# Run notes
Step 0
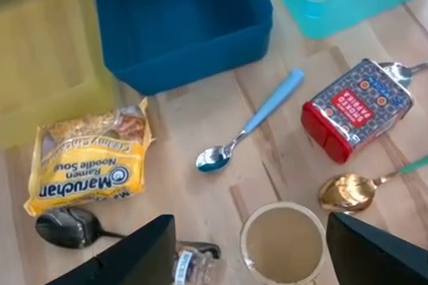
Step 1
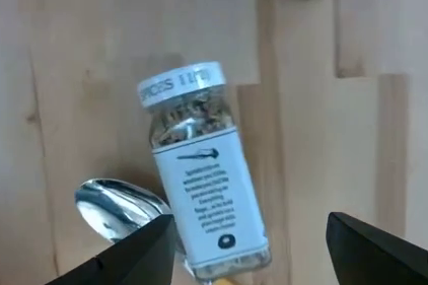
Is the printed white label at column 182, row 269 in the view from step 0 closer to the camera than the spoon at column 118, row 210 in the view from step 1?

No.

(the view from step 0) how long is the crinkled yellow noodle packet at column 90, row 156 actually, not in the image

13.7 centimeters.

